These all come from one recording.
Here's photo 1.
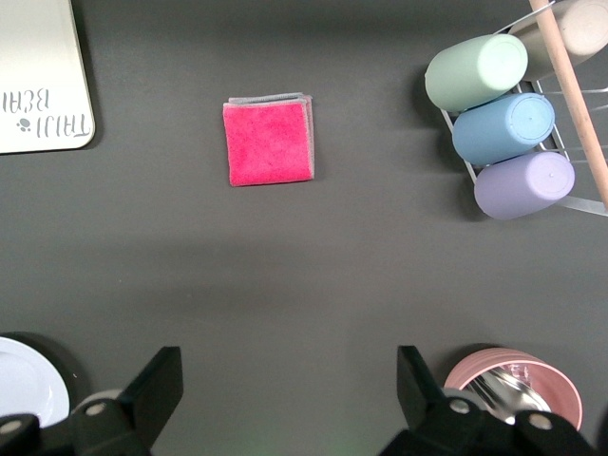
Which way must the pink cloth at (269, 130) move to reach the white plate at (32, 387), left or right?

Left

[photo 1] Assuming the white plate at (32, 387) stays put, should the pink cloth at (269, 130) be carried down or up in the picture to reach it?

Down

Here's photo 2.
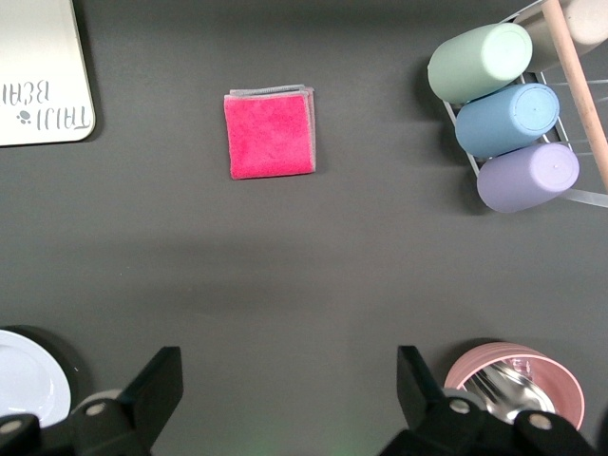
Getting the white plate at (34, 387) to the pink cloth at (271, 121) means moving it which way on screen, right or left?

Right

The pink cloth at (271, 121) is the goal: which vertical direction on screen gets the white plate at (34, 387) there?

Up

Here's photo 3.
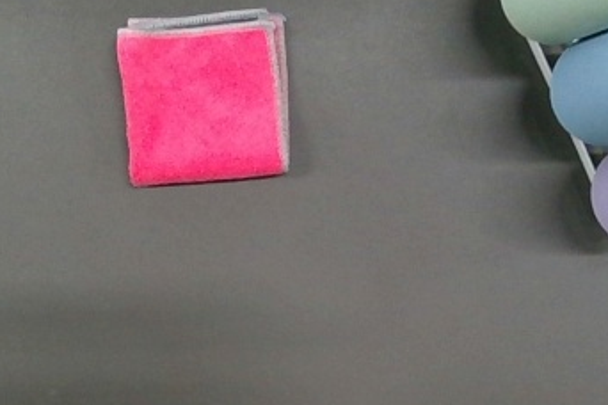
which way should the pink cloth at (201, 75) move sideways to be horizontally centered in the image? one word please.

Right

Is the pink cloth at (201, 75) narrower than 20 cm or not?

Yes

